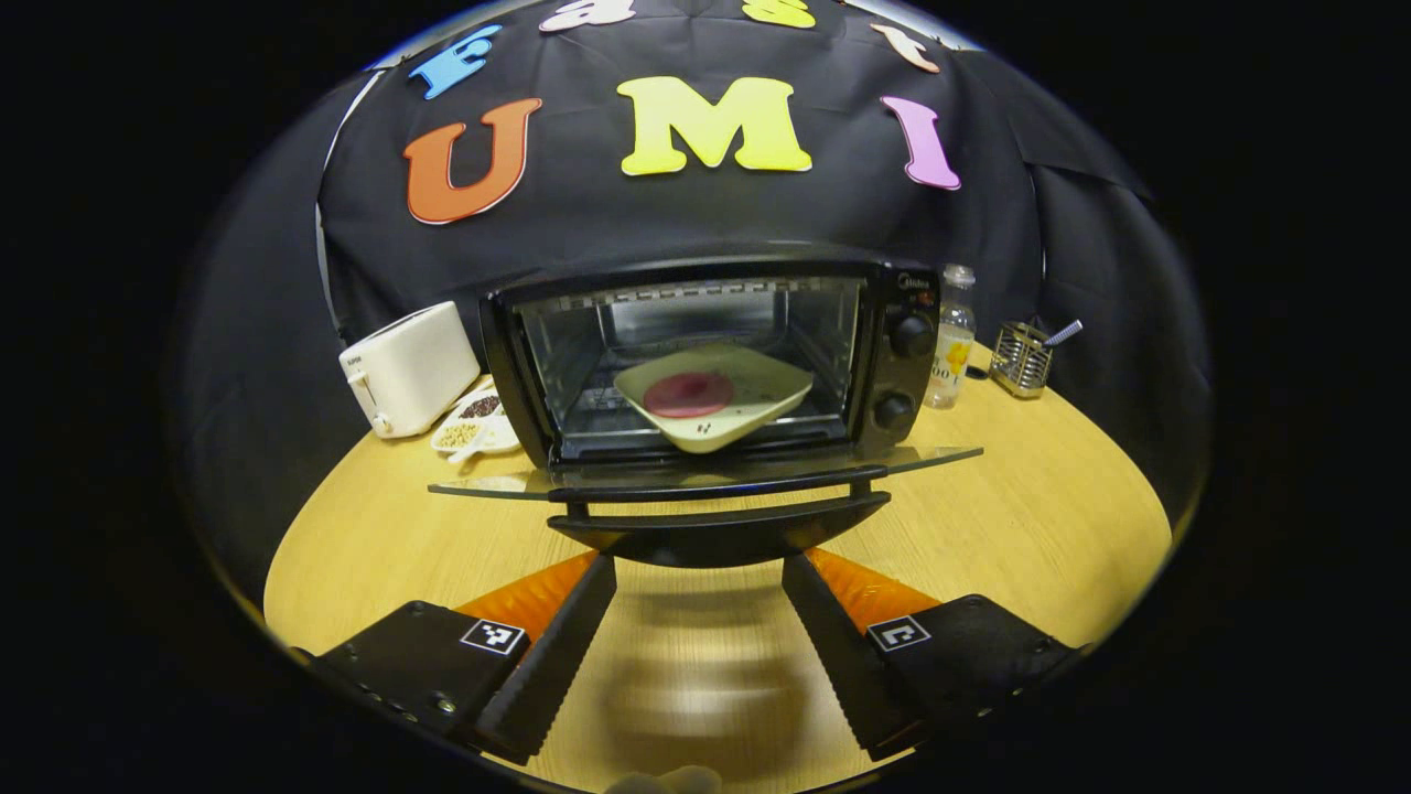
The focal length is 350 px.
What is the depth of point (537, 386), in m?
0.240
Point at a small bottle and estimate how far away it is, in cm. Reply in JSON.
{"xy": [957, 318], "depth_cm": 28.7}
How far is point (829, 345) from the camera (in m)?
0.274
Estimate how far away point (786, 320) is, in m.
0.406
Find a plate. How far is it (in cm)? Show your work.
Pixel: (772, 382)
Edges: (646, 417), (797, 367)
Size in pixels = √((797 - 646)² + (417 - 367)²) = 159 px
True size ≈ 13.4 cm
Depth = focal length · true size / size in pixels = 350 · 13.4 / 159 = 29.5 cm
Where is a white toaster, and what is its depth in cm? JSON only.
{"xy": [409, 367], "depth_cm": 32.7}
